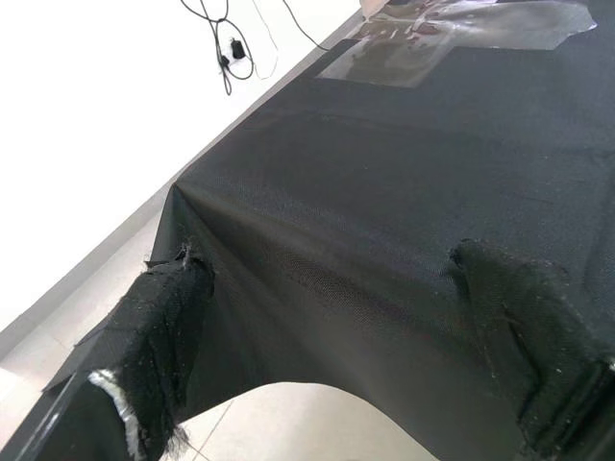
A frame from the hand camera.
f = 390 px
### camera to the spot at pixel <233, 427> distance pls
approx. 32.6 in

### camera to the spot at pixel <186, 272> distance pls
approx. 3.3 in

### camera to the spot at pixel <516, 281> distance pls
approx. 3.0 in

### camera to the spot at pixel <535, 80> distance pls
approx. 7.3 in

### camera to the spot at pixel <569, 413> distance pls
approx. 2.4 in

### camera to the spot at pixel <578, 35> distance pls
approx. 8.1 in

